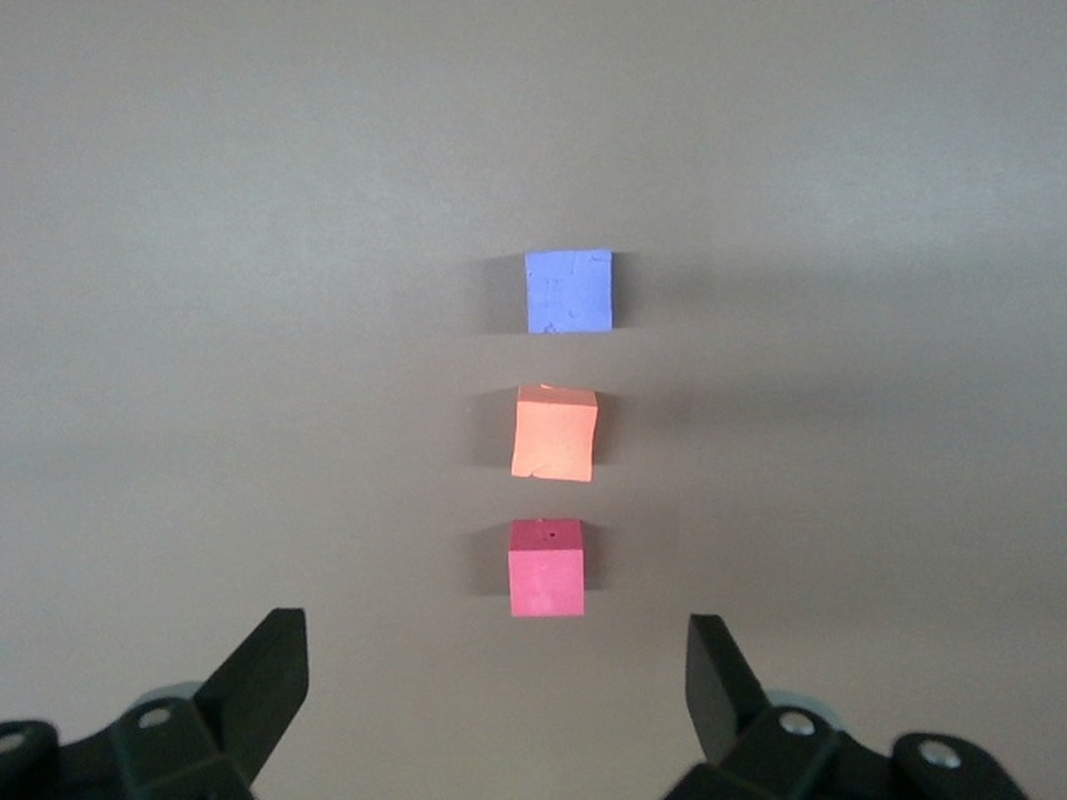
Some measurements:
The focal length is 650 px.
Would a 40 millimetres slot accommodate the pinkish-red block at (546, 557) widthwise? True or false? false
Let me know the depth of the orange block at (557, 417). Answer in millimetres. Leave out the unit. 492
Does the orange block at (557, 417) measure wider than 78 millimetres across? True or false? false
